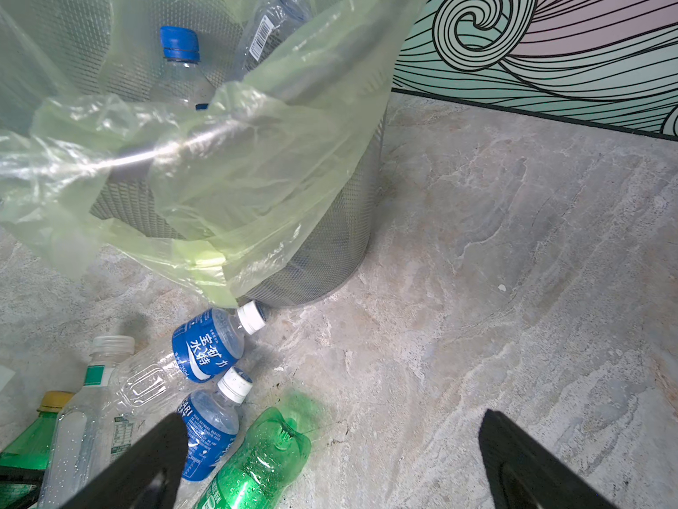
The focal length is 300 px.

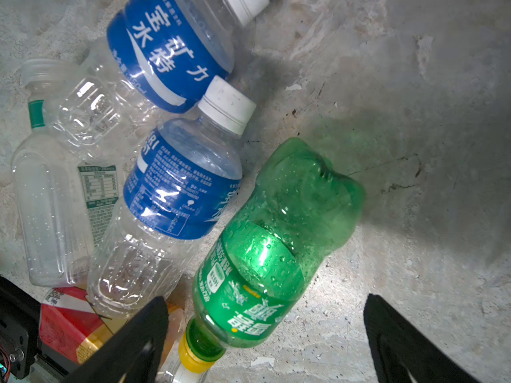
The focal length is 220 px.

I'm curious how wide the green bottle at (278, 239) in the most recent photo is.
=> Edge to edge, the green bottle at (278, 239) in the most recent photo spans 5.4 centimeters.
